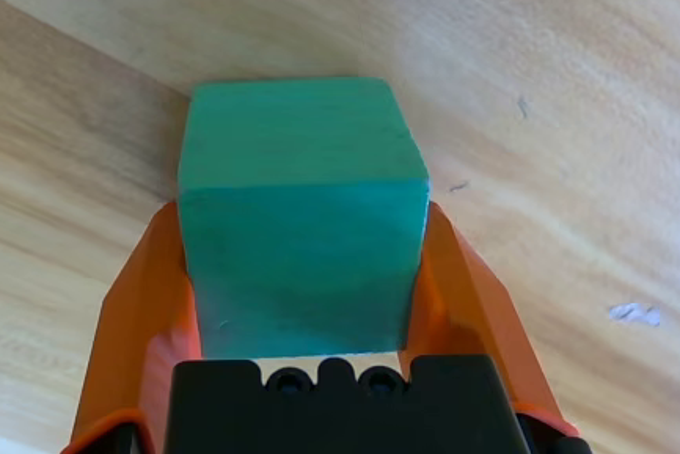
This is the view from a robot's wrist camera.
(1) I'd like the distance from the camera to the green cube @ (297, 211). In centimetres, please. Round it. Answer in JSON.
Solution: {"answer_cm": 10}
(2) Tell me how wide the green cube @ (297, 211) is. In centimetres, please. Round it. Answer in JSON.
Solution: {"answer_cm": 4}
